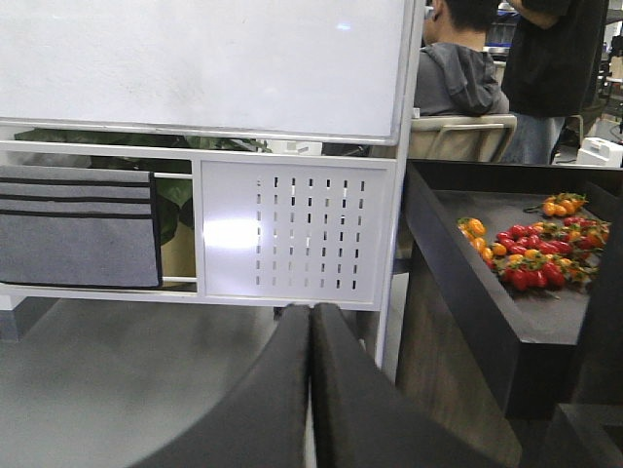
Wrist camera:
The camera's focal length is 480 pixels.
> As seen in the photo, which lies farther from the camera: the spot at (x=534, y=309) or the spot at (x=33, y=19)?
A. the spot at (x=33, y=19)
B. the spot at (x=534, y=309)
A
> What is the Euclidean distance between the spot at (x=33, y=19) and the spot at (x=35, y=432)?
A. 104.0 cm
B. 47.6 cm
A
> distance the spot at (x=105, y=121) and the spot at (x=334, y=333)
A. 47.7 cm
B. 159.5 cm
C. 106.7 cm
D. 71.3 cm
C
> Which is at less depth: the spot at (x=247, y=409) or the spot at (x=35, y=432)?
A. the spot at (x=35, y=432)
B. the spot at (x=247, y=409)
B
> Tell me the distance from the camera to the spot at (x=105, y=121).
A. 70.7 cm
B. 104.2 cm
B
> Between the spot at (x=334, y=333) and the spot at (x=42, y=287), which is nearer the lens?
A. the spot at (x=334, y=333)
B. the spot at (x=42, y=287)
A
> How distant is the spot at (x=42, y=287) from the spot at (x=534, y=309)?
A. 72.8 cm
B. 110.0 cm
B
